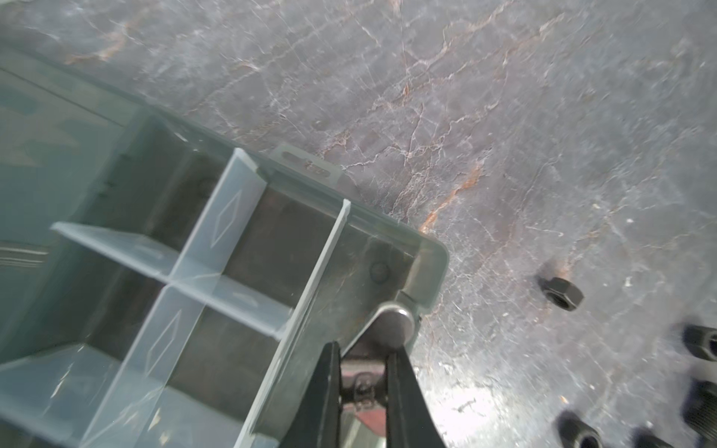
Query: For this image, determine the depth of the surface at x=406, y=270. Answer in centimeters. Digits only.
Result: 18.7
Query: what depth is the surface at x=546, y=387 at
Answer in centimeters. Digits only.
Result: 18.2
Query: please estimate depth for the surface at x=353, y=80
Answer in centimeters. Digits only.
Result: 21.1
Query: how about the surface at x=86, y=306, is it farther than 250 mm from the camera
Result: no
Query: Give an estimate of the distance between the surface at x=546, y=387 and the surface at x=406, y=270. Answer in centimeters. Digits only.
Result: 12.8
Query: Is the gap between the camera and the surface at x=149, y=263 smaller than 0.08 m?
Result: no
